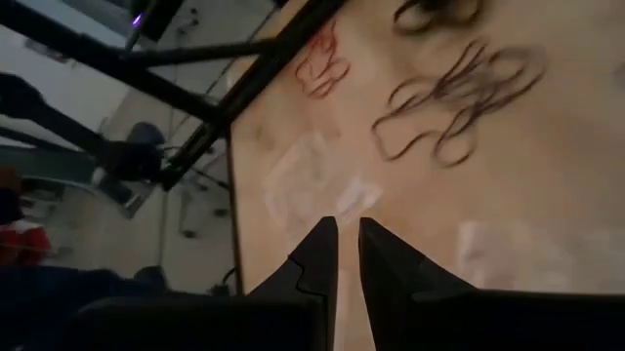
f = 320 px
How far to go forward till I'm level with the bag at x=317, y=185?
Roughly 12.4 in

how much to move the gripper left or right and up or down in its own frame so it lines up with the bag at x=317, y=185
Left: 0.3 in; down: 4.4 in

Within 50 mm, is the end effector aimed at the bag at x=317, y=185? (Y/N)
N

